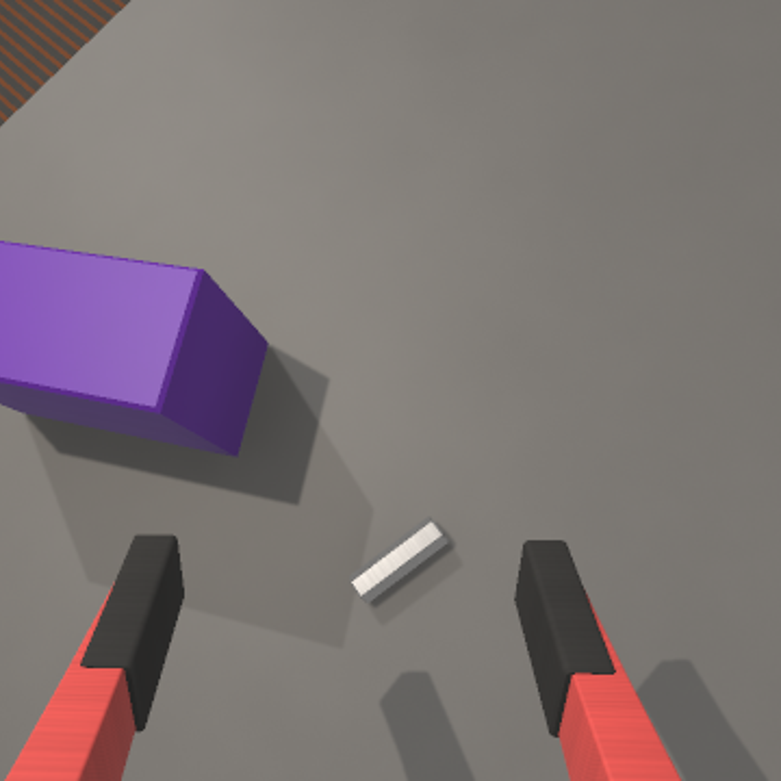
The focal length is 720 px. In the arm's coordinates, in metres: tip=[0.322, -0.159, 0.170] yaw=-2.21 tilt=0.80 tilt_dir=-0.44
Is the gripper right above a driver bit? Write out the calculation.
Driver bit: pixel (398, 560)
Spot straight below the gripper: (404, 582)
Gap right in the image ≈ -0.001 m
Gap up in the image ≈ 0.006 m
Image right, in the arm's axes = (cos(yaw), sin(yaw)) = (cos(-2.21), sin(-2.21)) = (-0.597, -0.803)
Image up, in the arm's axes = (-sin(yaw), cos(yaw)) = (0.803, -0.597)
Move = gap right * image right + gap up * image up = -0.001 * (-0.597, -0.803) + 0.006 * (0.803, -0.597) = (0.005, -0.003) m
New position = tip + move = (0.322, -0.159) + (0.005, -0.003) = (0.327, -0.162) m
Length of the move = sqrt(0.005^2 + (-0.003)^2) = 0.006 m
Lined up (within 0.02 m)? 0.006 < 0.02, so yes
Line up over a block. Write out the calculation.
Block: pixel (90, 341)
Spot straight below the gripper: (404, 582)
Gap right in the image ≈ -0.076 m
Gap up in the image ≈ 0.060 m
Image right, in the arm's axes = (cos(yaw), sin(yaw)) = (cos(-2.21), sin(-2.21)) = (-0.597, -0.803)
Image up, in the arm's axes = (-sin(yaw), cos(yaw)) = (0.803, -0.597)
Move = gap right * image right + gap up * image up = -0.076 * (-0.597, -0.803) + 0.060 * (0.803, -0.597) = (0.094, 0.025) m
New position = tip + move = (0.322, -0.159) + (0.094, 0.025) = (0.416, -0.134) m
Length of the move = sqrt(0.094^2 + 0.025^2) = 0.097 m
Lined up before the move (within 0.02 m)? 0.097 >= 0.02, so no
